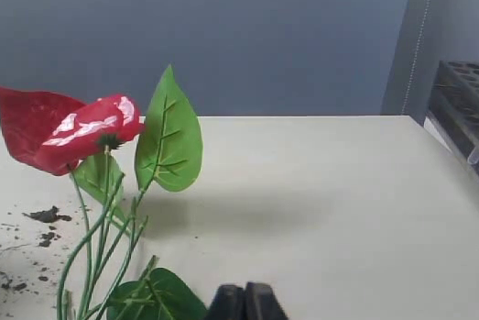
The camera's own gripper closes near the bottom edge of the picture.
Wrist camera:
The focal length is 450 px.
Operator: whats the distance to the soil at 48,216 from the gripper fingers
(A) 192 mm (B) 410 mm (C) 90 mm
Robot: (B)
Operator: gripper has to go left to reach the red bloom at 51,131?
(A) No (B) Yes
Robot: (B)
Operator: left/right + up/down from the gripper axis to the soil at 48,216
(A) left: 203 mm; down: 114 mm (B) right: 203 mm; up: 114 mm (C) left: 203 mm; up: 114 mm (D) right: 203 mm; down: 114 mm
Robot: (A)
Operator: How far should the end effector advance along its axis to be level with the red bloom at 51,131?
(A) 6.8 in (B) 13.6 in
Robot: (B)
